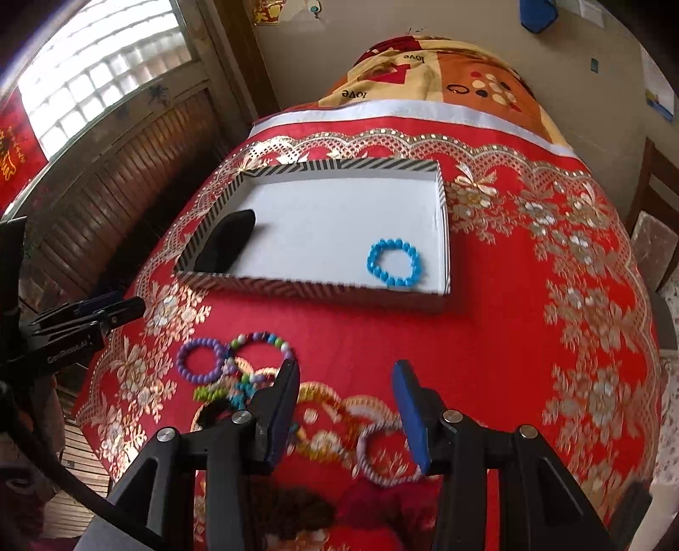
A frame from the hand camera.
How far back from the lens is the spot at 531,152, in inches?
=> 12.1 in
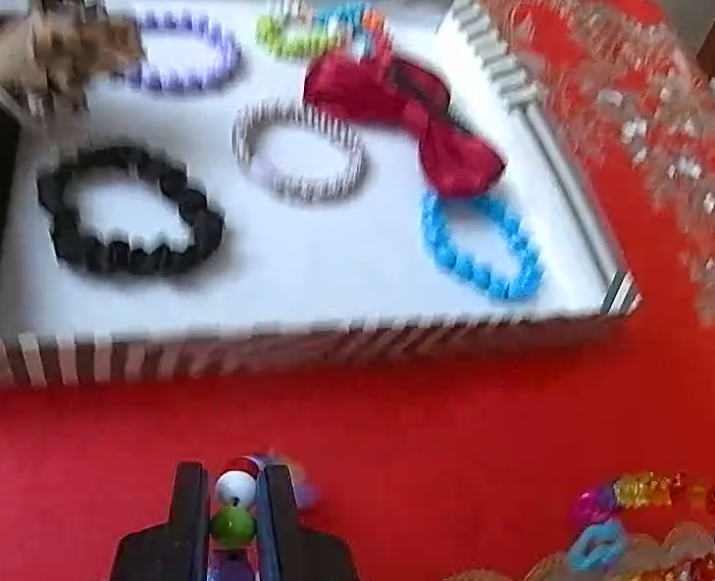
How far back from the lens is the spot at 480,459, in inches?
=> 8.8 in
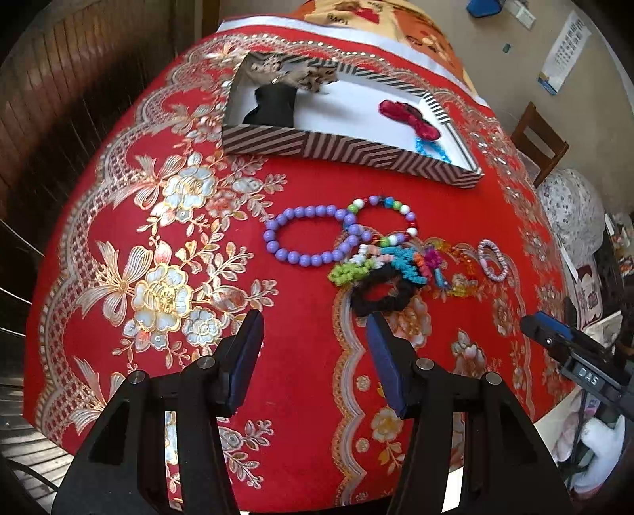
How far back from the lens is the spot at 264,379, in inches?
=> 6.0 in
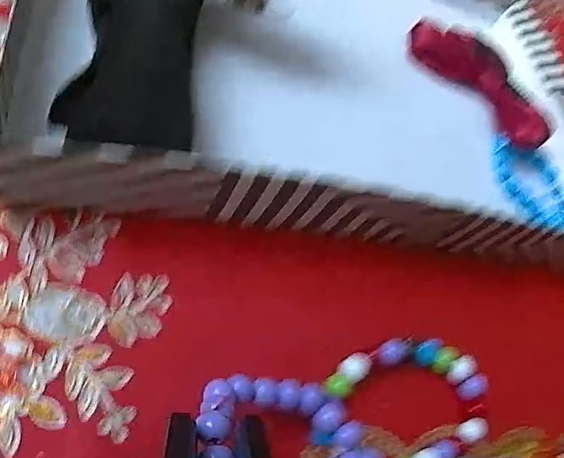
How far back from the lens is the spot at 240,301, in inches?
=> 7.2 in
